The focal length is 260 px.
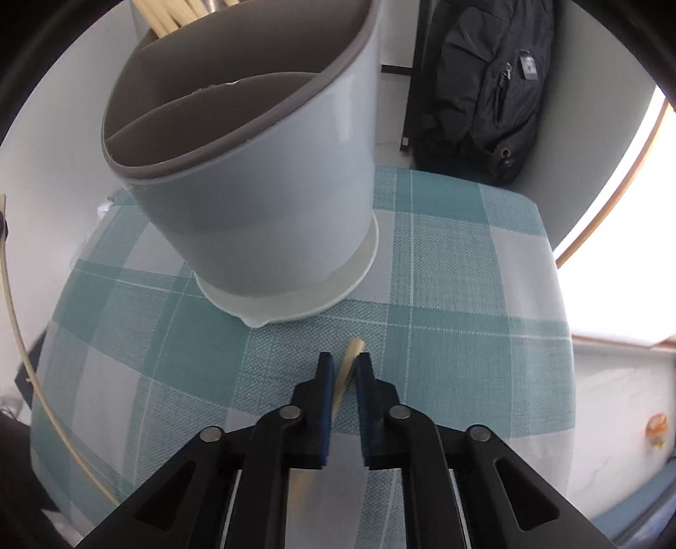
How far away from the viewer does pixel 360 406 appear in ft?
0.297

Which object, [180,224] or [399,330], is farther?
[399,330]

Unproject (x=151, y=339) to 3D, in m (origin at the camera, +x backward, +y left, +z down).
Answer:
(-0.131, 0.124, 0.029)

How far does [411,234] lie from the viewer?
0.166 m

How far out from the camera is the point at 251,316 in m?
0.119

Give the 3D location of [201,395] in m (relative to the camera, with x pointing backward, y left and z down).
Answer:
(-0.117, 0.077, 0.054)

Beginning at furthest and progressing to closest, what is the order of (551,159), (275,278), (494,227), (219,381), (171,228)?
(551,159), (494,227), (219,381), (275,278), (171,228)

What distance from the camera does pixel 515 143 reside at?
0.791 feet

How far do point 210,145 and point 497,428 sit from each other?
0.161 m

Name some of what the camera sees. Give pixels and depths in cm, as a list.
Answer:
- pale holder (270,203): 6.7 cm
- white saucer (295,302): 11.9 cm

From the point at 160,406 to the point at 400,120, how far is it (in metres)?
1.366

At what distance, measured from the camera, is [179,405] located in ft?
0.370

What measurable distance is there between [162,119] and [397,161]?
954 millimetres

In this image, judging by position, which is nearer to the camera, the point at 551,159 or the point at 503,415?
the point at 503,415

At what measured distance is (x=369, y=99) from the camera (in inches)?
2.30

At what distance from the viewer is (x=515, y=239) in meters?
0.164

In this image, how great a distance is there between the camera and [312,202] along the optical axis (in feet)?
0.247

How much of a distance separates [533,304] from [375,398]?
12.4cm
